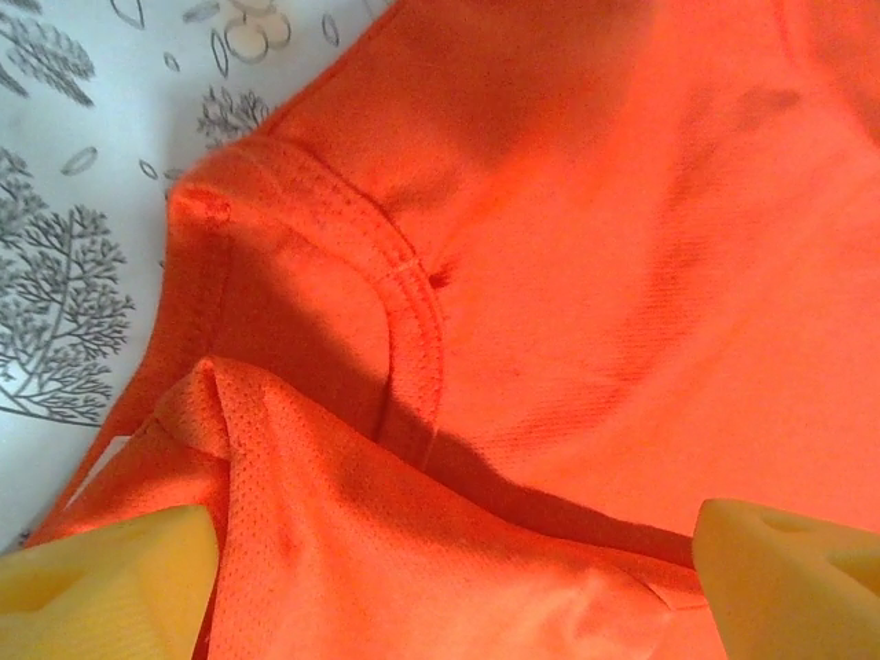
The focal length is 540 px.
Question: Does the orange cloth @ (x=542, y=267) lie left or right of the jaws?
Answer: Right.

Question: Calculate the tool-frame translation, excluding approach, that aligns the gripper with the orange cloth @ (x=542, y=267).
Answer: 2.5 cm right; 2.3 cm up.

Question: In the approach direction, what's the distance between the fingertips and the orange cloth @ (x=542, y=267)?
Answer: 7.2 cm.

